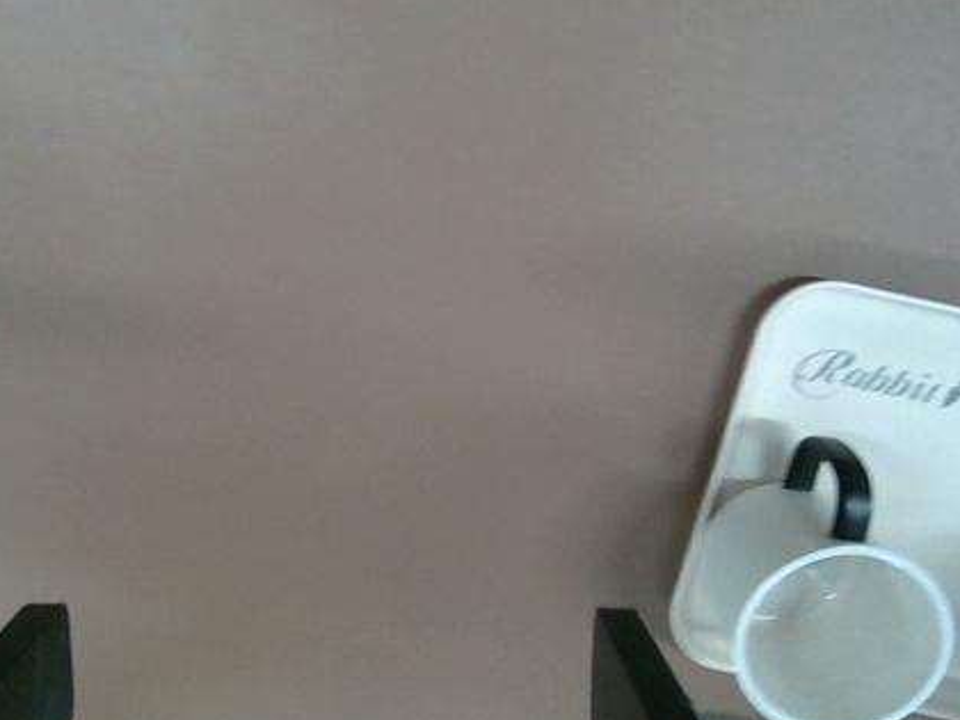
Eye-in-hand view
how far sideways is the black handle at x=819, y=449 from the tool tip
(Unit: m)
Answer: right: 0.22 m
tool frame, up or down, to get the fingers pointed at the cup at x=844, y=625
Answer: down
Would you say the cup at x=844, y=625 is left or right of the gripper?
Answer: right
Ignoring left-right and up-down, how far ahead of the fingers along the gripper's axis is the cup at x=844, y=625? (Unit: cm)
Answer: 29 cm
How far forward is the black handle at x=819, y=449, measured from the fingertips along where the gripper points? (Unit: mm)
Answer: 258 mm
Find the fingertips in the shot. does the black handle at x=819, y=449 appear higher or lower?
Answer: higher
